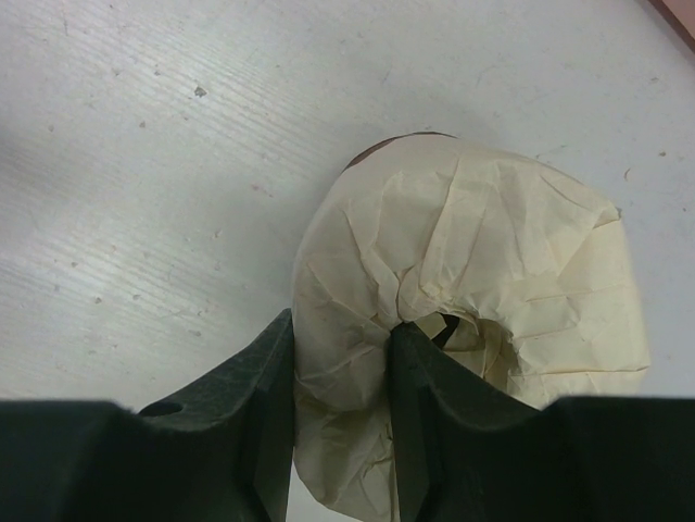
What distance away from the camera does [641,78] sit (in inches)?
11.08

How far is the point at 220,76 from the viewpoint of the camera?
0.23 m

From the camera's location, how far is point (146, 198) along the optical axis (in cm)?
23.1

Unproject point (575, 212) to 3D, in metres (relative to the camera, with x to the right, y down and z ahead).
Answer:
(0.057, -0.012, 0.117)

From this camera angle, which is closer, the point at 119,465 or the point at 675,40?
the point at 119,465

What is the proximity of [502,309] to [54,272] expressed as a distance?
0.696ft

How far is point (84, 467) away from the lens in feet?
0.10

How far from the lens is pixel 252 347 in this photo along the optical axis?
0.11m

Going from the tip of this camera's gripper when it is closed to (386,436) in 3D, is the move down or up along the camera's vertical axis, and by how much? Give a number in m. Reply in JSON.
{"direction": "down", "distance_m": 0.028}

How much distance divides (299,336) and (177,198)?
0.14 metres

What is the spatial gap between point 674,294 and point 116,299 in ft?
1.15

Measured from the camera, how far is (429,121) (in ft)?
0.84

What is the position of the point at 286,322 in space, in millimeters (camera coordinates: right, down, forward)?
(-16, 16, 127)

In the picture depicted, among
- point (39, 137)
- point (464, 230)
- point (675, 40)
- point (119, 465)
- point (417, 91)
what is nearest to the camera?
point (119, 465)

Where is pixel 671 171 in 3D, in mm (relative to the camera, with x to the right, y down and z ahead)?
(210, -58, 299)

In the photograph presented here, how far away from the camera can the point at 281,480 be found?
0.09 m

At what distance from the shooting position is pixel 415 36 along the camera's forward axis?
9.69 inches

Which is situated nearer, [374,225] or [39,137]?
[374,225]

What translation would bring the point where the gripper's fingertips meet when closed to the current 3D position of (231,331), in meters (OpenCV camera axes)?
(-0.061, 0.020, 0.104)

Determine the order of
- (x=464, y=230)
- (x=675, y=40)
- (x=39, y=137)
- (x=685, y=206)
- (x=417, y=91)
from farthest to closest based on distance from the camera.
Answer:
(x=685, y=206) > (x=675, y=40) > (x=417, y=91) > (x=39, y=137) > (x=464, y=230)

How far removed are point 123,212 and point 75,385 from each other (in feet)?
0.30

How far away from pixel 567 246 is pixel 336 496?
88 mm

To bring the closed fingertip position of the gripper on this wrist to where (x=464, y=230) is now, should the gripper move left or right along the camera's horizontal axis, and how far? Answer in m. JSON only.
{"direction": "right", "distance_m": 0.030}

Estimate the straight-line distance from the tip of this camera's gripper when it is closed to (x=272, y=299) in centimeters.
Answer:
11.3

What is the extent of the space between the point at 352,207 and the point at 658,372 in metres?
0.32

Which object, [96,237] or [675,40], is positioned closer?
[96,237]

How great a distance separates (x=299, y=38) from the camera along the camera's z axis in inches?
9.19
